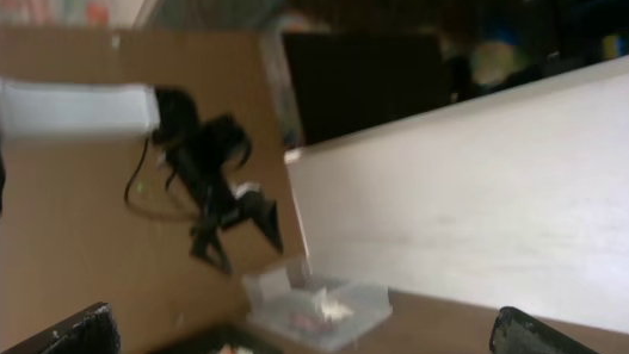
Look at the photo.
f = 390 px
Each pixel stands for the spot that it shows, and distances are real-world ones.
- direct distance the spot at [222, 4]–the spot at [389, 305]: 123 centimeters
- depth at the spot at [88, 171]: 83 centimeters
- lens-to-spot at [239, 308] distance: 94 centimeters
